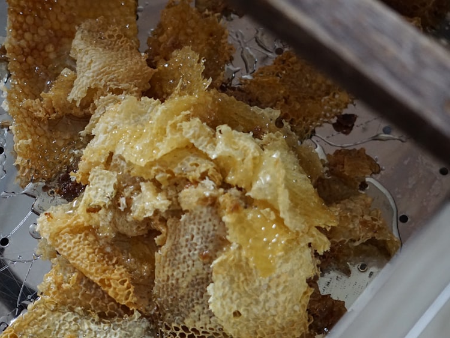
Depth of the broken honeycomb chunk at (294, 92) from the viewer?
Answer:
26.1 inches
Of pixel (383, 131) and pixel (217, 290), which sits deeper in the scene?
Answer:
pixel (383, 131)
Distance from camera to pixel (54, 156): does it exceed 30 inches?
Answer:
no
what depth is pixel (69, 70) at
Answer:
25.6 inches
How far apart, point to point, are pixel (54, 156) and the broken honeycomb chunk at (294, 92)?
Answer:
7.7 inches
So how far is pixel (217, 290) from pixel (69, 70)?
Answer:
8.3 inches
